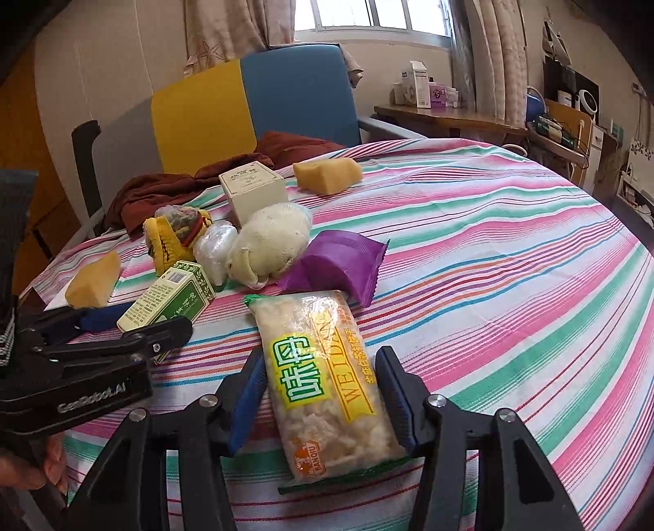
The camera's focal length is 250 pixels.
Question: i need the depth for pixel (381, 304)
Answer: 150 mm

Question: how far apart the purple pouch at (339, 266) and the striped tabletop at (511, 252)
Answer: 151 mm

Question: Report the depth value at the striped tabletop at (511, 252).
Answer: 164 mm

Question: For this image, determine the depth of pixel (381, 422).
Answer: 85 mm

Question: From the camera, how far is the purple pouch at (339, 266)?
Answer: 141 mm

